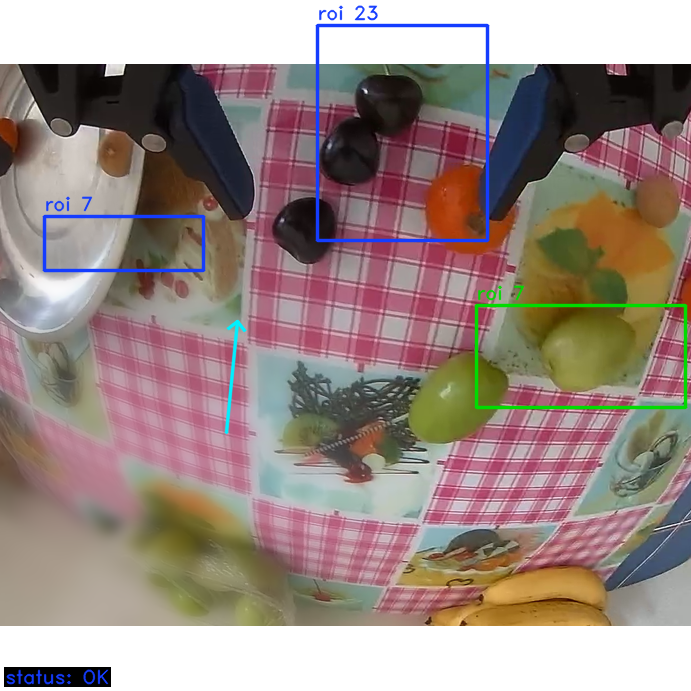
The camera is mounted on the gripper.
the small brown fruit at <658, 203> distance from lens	111 millimetres
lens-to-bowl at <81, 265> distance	178 millimetres
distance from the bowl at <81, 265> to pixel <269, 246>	133 millimetres
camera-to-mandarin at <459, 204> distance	119 millimetres
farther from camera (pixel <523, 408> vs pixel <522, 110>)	pixel <523, 408>
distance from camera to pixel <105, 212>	164 millimetres
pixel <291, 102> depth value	134 millimetres
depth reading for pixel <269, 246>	165 millimetres
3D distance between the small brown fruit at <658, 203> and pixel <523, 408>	138 millimetres
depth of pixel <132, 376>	212 millimetres
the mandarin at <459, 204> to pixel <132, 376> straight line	222 millimetres
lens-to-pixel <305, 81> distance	128 millimetres
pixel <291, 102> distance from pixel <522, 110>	113 millimetres
